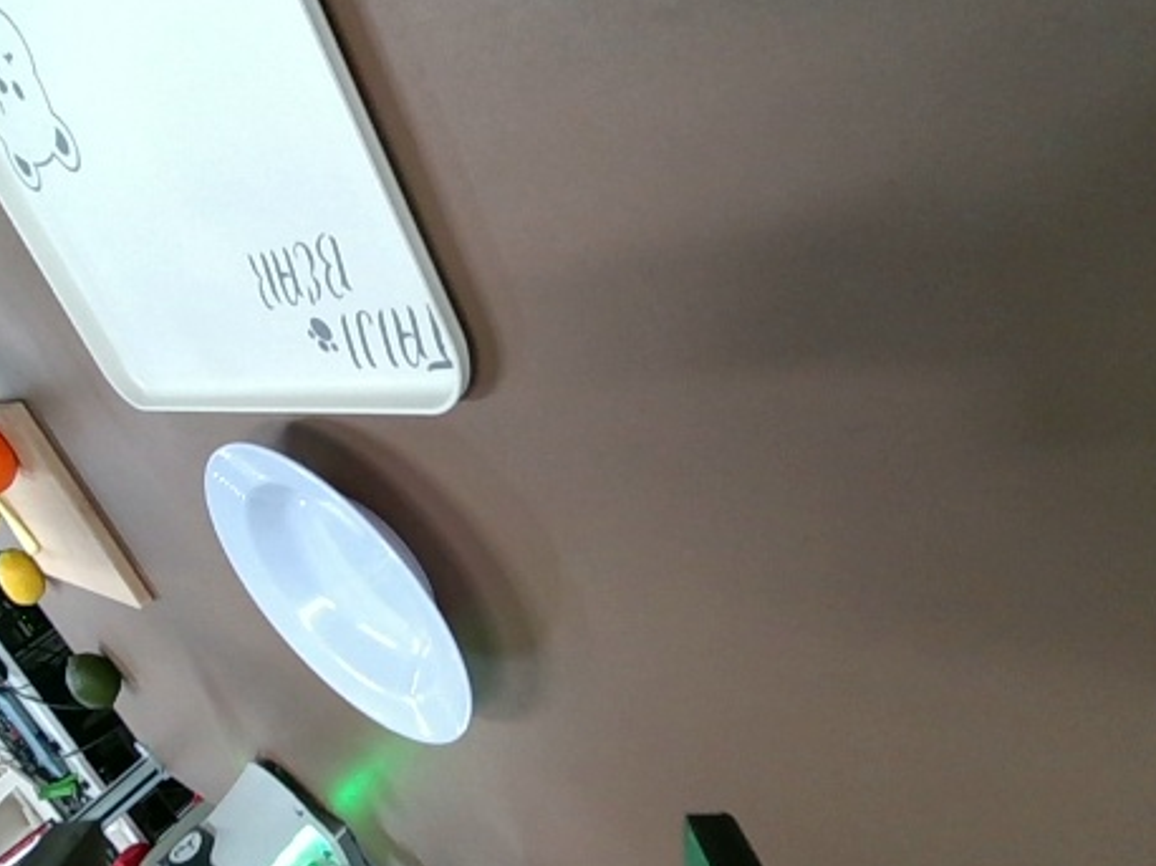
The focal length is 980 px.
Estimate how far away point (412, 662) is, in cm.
59.2
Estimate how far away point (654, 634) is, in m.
0.436
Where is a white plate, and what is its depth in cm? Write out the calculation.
Pixel: (331, 576)
Edge pixels: (210, 458), (470, 719)
Size in pixels = √((470 - 210)² + (719 - 458)²) = 368 px
True size ≈ 21.3 cm
Depth = focal length · true size / size in pixels = 980 · 21.3 / 368 = 56.7 cm
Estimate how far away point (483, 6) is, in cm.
30.6
